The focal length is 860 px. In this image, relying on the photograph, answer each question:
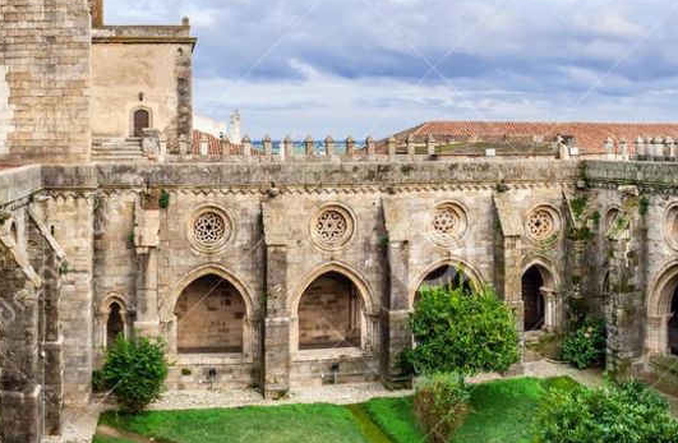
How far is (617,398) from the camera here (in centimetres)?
1638

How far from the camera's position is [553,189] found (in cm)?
2820

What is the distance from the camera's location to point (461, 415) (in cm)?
2153

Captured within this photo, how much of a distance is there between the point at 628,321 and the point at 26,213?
17.2 metres

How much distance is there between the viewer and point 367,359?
1021 inches

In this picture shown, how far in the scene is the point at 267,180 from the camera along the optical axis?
25.0 metres

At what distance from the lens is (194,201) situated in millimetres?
24578

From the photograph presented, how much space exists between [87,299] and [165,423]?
3956 mm

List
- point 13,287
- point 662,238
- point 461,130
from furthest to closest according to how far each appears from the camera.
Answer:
point 461,130
point 662,238
point 13,287

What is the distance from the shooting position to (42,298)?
20.2m

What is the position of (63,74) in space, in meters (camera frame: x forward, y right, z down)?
(25.71, -8.39, -4.46)

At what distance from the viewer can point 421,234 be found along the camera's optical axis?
87.3ft

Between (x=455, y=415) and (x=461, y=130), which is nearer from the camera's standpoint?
(x=455, y=415)

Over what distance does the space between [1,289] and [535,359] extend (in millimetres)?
17660

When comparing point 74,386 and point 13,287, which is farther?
point 74,386

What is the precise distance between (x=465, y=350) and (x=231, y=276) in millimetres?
6999

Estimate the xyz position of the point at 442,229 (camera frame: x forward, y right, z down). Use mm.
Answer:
(26865, 3196, 227)

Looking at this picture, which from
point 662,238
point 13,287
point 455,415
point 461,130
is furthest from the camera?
point 461,130

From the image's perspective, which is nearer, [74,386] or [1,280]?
[1,280]

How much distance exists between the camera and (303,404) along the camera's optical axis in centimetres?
2351

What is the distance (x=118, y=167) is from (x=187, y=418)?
717 cm

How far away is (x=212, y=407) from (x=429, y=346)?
604 centimetres

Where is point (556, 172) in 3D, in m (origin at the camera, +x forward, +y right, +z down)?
(28.09, 7.02, -1.59)
